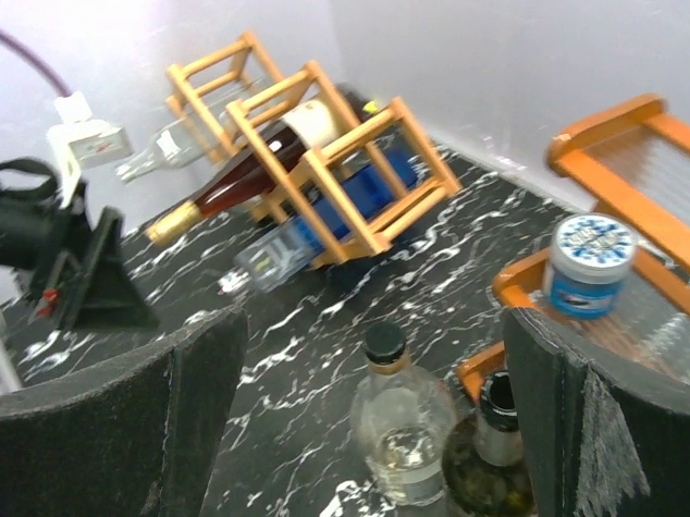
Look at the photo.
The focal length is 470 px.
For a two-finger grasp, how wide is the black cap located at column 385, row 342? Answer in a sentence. The black cap located at column 385, row 342 is approximately 0.026 metres in width.
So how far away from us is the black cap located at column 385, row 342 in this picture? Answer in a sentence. From the lens, the black cap located at column 385, row 342 is about 0.302 metres away.
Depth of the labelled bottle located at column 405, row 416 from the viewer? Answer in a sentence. The depth of the labelled bottle located at column 405, row 416 is 0.355 metres.
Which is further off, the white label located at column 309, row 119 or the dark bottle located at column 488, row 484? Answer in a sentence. Of the white label located at column 309, row 119 and the dark bottle located at column 488, row 484, the camera is farther from the white label.
